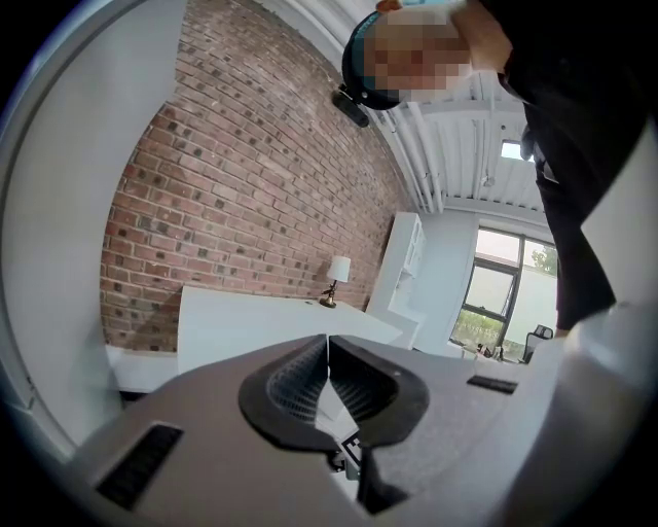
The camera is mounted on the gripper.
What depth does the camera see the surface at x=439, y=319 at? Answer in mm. approx. 2198 millimetres
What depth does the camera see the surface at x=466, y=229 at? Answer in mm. approx. 2186 millimetres
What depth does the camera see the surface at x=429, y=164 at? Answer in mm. approx. 1445 millimetres
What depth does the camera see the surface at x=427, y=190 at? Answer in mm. approx. 1944 millimetres
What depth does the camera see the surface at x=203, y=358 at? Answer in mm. approx. 265 millimetres
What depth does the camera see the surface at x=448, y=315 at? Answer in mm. approx. 2128 millimetres
